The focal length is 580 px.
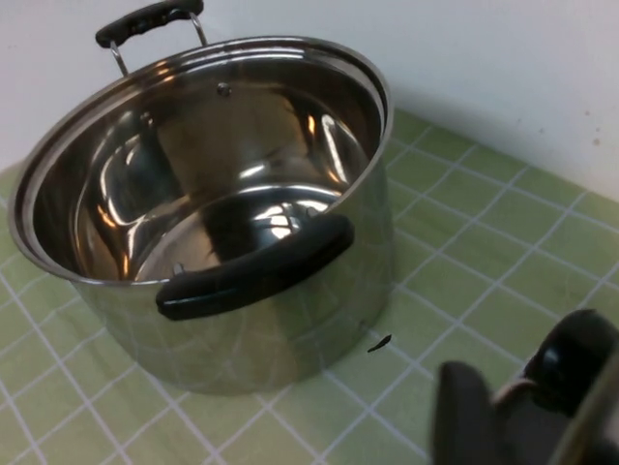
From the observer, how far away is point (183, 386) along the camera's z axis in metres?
0.380

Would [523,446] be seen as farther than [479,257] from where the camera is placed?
No

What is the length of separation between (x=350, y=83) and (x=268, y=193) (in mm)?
142

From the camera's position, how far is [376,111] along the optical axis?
349mm

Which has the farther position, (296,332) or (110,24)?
(110,24)

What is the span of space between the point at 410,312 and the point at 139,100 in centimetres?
25.2

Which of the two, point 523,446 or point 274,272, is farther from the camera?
point 523,446

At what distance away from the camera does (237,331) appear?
321mm

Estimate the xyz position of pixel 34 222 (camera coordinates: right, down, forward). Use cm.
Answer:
(-16.4, -1.4, 35.5)

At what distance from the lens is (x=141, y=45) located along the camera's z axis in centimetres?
76.2

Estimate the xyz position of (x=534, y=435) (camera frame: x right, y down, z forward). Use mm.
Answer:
(123, 103, 320)

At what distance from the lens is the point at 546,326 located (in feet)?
1.214

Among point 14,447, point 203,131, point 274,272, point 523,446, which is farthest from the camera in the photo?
point 203,131

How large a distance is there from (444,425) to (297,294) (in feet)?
0.749

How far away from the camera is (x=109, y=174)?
0.439m

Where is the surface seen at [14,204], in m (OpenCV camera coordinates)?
(-0.174, -0.024, 0.351)

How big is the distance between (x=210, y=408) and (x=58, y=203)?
168 millimetres

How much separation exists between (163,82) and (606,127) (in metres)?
0.317

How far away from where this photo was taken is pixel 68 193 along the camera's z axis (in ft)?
1.325

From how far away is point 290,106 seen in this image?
0.453m

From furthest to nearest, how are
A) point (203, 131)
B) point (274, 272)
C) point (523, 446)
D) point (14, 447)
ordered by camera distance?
point (203, 131) → point (14, 447) → point (523, 446) → point (274, 272)

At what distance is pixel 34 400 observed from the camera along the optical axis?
41.4 cm

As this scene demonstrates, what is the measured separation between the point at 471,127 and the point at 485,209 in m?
0.096
